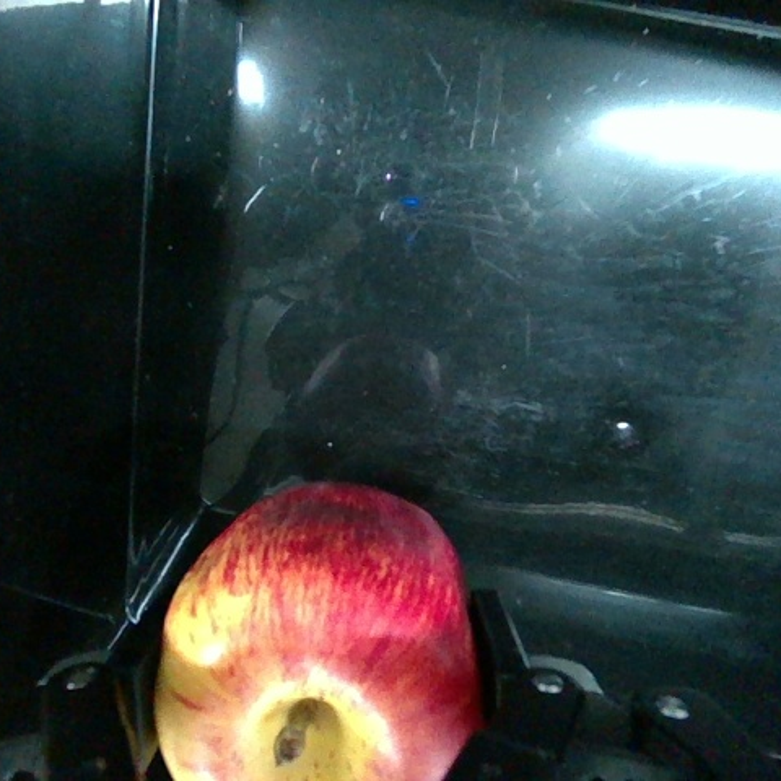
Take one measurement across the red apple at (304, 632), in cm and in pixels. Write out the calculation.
True span ~ 6.0 cm
Opposite edges: (163, 632), (471, 632)
Span in pixels = 471 - 163 = 308 px
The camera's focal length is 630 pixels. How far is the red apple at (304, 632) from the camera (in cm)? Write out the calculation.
Depth = focal length * true span / span in pixels = 630 * 6.0 / 308 = 12.3 cm
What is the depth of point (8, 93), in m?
0.118
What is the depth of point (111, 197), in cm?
16.0
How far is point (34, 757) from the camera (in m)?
0.102
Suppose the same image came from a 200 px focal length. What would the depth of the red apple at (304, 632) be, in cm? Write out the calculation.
Depth = focal length * true span / span in pixels = 200 * 6.0 / 308 = 3.9 cm
